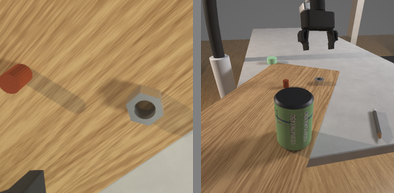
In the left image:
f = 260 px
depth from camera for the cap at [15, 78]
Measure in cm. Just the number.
24.1

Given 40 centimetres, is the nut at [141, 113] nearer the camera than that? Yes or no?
yes

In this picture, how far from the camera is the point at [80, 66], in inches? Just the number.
9.8

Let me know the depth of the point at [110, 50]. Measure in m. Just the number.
0.234

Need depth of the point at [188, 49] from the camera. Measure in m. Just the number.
0.216

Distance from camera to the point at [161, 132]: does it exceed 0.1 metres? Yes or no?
yes

